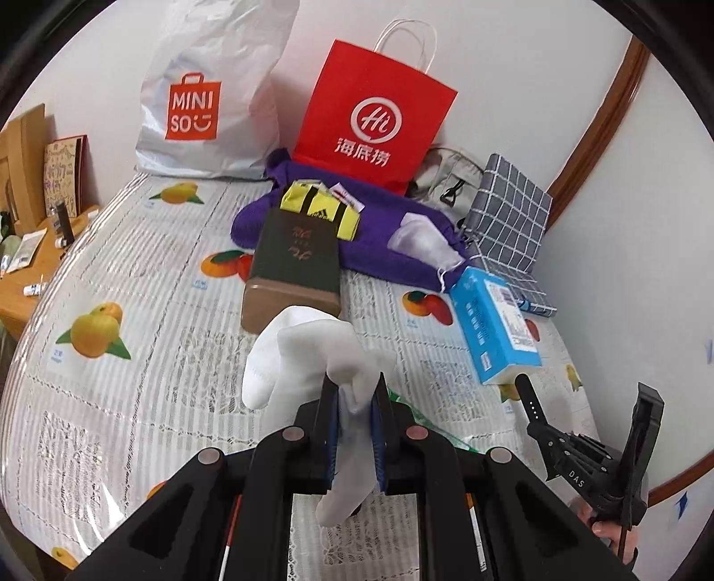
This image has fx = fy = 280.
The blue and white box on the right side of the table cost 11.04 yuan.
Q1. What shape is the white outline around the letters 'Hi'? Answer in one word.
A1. Circle

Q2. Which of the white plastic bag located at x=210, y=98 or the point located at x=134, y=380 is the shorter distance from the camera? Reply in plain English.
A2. The point located at x=134, y=380, by the look of it.

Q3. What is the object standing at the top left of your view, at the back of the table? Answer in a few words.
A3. A white plastic Miniso bag

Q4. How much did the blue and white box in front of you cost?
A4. The blue and white box cost 11.04 yuan.

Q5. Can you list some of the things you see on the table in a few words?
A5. White plastic bag, red paper bag, purple cloth, face mask

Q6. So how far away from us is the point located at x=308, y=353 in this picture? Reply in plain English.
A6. It's about 11.0 cm away.

